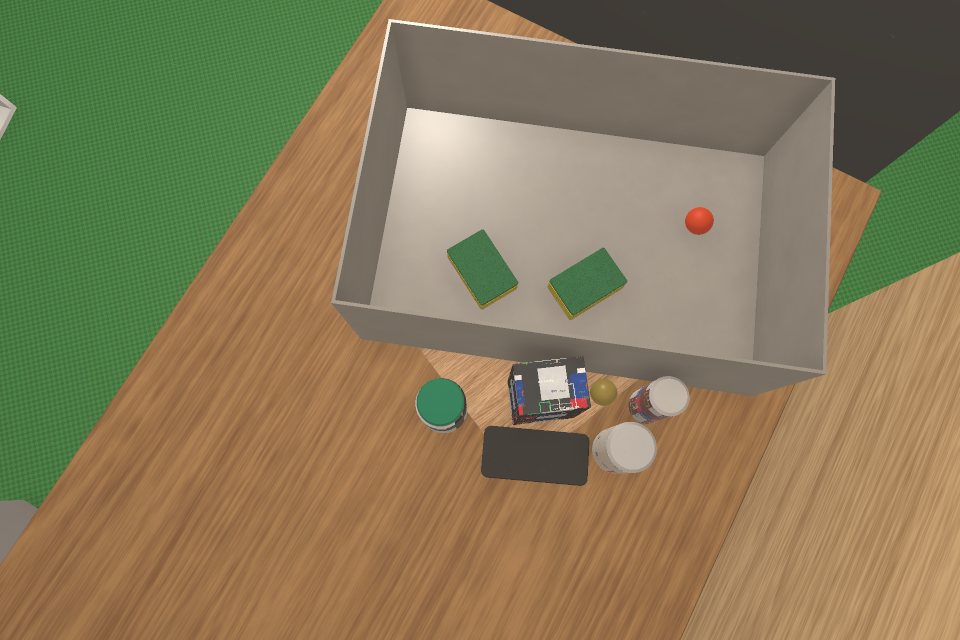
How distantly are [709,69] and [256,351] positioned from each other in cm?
76.5

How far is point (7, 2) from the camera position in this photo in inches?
85.49

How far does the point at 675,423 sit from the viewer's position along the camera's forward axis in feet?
3.322

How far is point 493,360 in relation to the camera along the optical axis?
1.033m

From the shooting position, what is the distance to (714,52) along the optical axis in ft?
3.738

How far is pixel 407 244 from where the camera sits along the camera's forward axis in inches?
42.17

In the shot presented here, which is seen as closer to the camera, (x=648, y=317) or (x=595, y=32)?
(x=648, y=317)

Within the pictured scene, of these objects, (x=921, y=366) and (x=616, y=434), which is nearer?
(x=616, y=434)

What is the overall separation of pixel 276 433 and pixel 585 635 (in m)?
0.528

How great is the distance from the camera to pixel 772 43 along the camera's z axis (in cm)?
106.0

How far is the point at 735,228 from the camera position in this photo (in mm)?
1080

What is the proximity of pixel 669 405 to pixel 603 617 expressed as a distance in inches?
12.65

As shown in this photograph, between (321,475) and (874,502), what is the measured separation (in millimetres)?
823

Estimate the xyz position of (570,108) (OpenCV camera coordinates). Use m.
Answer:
(0.141, -0.329, 1.056)

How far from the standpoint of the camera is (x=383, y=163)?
99.7 cm

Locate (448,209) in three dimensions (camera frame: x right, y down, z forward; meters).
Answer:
(-0.050, -0.177, 1.085)

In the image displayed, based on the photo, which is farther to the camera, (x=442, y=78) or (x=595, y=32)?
(x=595, y=32)
